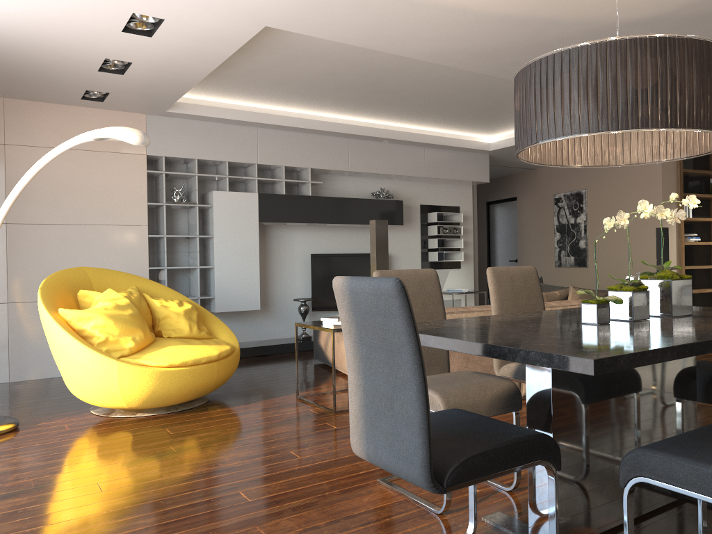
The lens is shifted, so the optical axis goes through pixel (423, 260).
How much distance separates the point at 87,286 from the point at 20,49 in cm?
169

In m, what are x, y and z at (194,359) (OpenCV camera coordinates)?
(-1.55, 0.66, 4.13)

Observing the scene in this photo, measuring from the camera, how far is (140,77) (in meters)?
4.86

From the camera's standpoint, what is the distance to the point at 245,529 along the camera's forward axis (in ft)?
7.60

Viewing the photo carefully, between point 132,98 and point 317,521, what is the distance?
4514 millimetres

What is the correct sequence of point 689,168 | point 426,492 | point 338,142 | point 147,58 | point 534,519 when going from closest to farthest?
1. point 534,519
2. point 426,492
3. point 147,58
4. point 338,142
5. point 689,168

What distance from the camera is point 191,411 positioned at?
417 centimetres

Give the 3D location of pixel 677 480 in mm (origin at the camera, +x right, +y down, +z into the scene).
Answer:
(651, 564, 1568)

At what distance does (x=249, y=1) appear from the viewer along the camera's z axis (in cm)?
348

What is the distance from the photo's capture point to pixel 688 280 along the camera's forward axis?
250 centimetres

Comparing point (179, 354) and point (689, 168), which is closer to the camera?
point (179, 354)

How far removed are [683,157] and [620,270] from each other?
6.24 meters

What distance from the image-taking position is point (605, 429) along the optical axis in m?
2.22

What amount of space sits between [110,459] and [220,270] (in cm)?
345

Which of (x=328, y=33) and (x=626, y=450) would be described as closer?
(x=626, y=450)

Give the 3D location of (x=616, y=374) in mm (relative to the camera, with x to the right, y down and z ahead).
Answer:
(713, 420, 2261)

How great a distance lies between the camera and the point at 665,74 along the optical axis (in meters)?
1.96

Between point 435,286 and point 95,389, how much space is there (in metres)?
2.33

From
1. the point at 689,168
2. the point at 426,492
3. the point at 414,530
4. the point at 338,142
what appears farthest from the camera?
the point at 689,168

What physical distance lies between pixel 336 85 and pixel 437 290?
349 centimetres

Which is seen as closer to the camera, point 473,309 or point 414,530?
point 414,530

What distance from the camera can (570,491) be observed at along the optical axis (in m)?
2.11

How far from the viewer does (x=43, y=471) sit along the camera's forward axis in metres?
3.01
